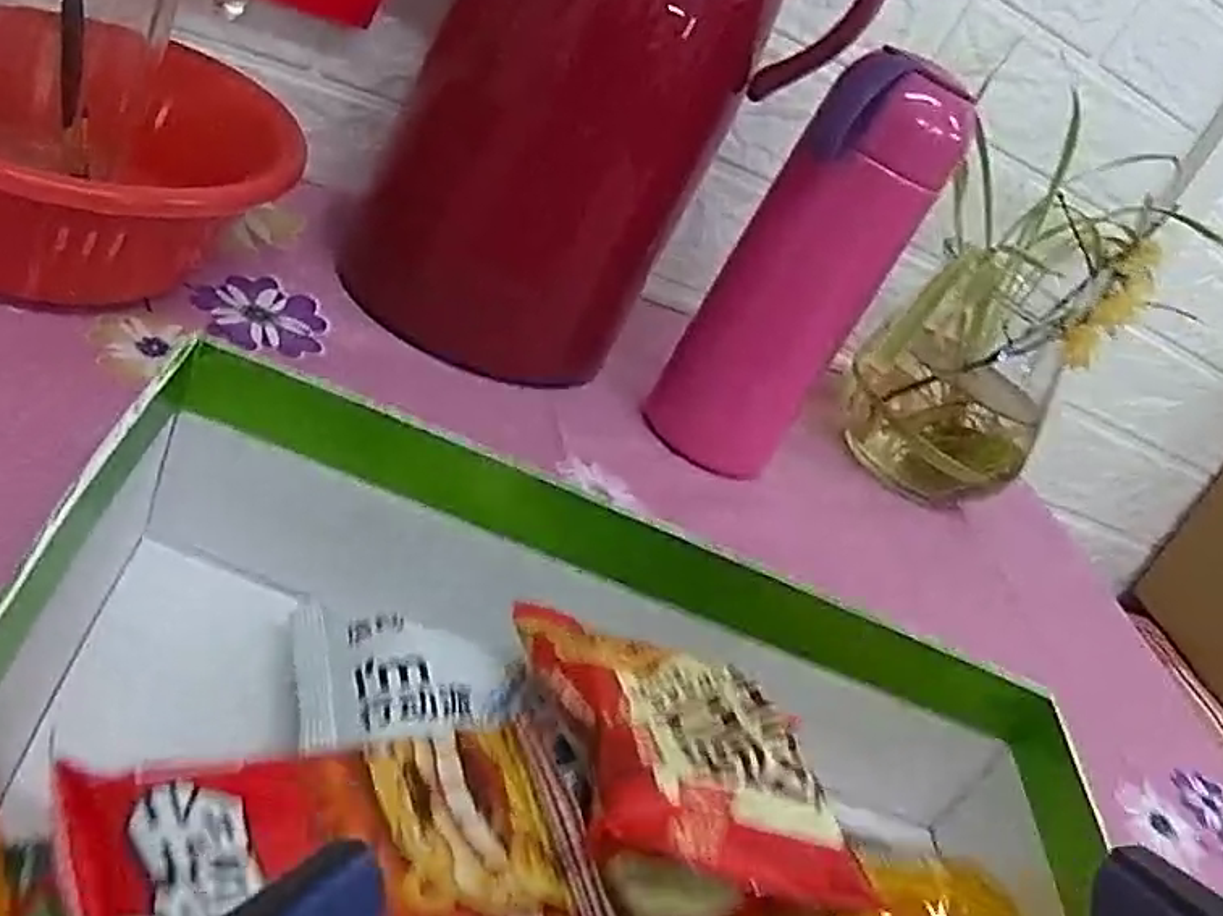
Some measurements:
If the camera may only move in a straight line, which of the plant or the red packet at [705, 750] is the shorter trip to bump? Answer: the red packet
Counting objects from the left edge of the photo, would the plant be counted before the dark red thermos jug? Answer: no
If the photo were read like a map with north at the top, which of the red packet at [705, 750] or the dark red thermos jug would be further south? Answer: the red packet
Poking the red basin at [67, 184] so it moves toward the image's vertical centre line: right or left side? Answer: left
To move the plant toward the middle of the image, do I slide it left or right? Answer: left
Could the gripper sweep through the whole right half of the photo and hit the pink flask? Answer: yes
